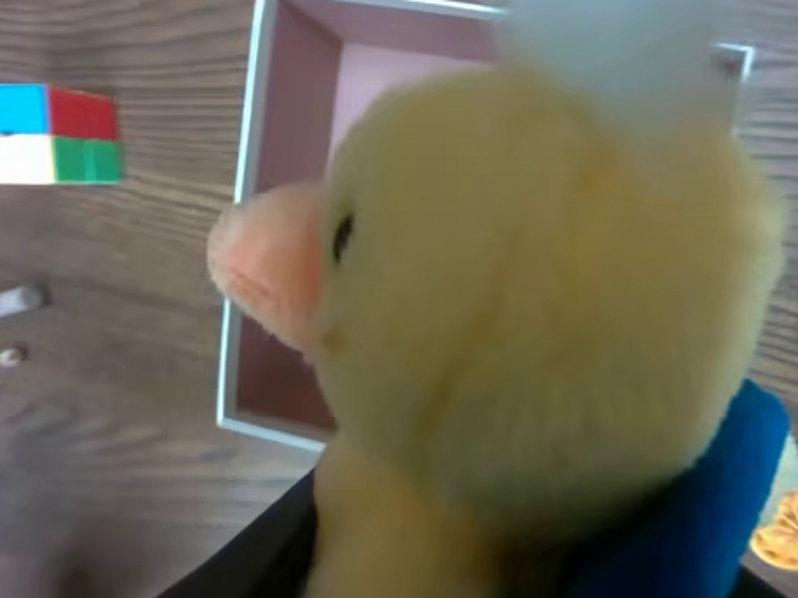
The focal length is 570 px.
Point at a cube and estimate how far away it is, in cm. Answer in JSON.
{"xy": [39, 128], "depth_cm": 28.9}
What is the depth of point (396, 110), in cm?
7.3
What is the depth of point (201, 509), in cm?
37.2
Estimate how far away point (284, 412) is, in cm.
26.6
